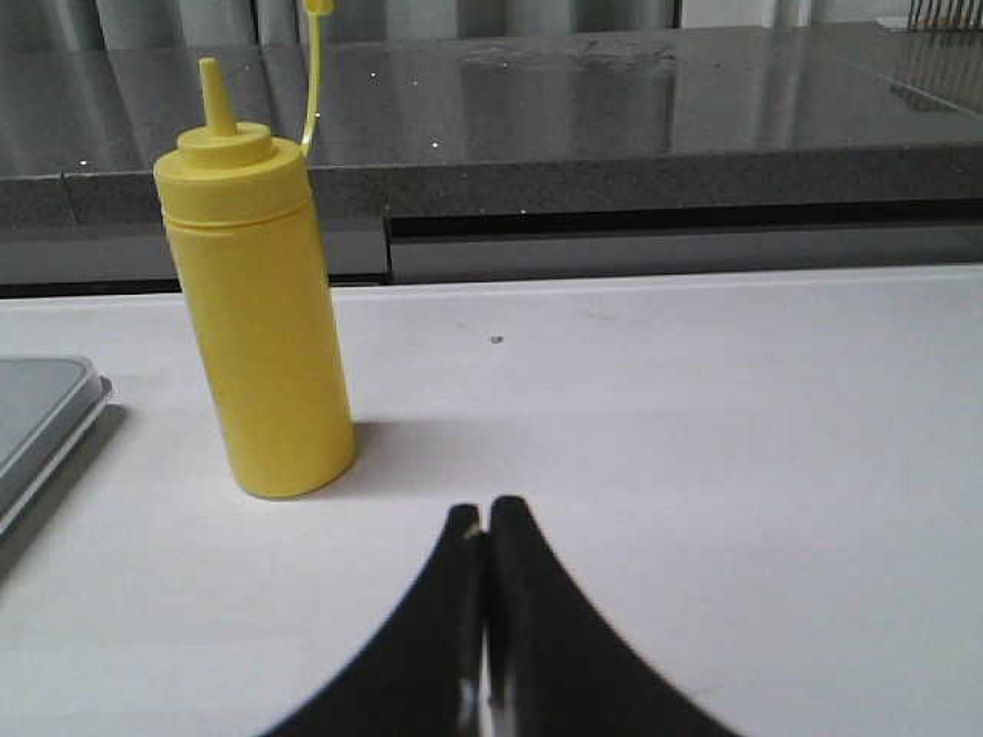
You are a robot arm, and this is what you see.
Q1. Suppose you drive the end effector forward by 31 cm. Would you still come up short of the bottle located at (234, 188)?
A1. No.

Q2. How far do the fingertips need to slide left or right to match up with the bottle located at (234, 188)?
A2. Left by 4.1 in.

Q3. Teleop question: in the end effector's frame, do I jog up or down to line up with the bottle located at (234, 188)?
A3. Up.

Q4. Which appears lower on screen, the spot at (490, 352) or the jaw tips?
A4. The jaw tips.

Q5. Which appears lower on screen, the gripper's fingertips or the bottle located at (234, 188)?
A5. The gripper's fingertips.

